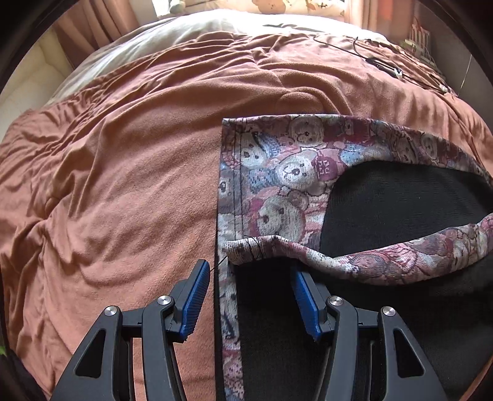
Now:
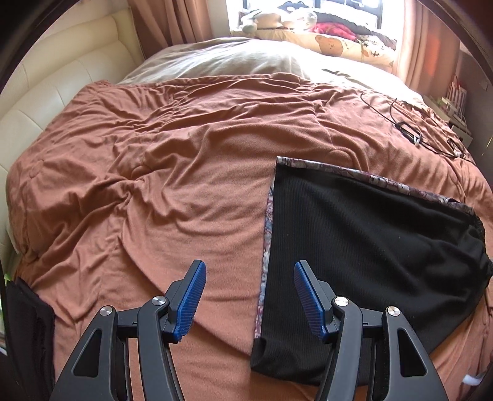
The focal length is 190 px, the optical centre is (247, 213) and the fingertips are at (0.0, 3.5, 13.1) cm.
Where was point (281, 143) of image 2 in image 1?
[202, 105]
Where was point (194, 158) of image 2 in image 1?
[91, 168]
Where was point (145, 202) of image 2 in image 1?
[54, 247]
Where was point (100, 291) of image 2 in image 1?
[52, 363]
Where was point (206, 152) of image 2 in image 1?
[103, 154]
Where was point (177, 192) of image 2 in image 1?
[78, 224]
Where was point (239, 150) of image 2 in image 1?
[142, 136]
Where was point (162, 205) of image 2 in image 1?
[67, 247]
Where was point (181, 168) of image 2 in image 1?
[81, 187]
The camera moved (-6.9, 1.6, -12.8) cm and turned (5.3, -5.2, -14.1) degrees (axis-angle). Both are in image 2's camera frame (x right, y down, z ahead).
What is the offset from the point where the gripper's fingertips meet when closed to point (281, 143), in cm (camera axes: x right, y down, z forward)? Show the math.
In image 1: (202, 105)
Lens distortion: too large to triangulate
Depth by eye ≈ 33.4 cm
Right of the camera ≈ 6.4 cm
Down from the camera ≈ -13.1 cm
Offset = (right, down, depth) - fingertips = (6.4, -13.1, 33.4) - (0.0, 3.5, 13.1) = (6.4, -16.6, 20.3) cm
Between the fingers? no
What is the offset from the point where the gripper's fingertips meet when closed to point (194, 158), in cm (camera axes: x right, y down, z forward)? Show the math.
In image 1: (91, 168)
Lens distortion: too large to triangulate
Depth by eye ≈ 33.7 cm
Right of the camera ≈ -9.9 cm
Down from the camera ≈ -10.4 cm
Offset = (right, down, depth) - fingertips = (-9.9, -10.4, 33.7) - (0.0, 3.5, 13.1) = (-9.9, -13.9, 20.6) cm
Between the fingers? no
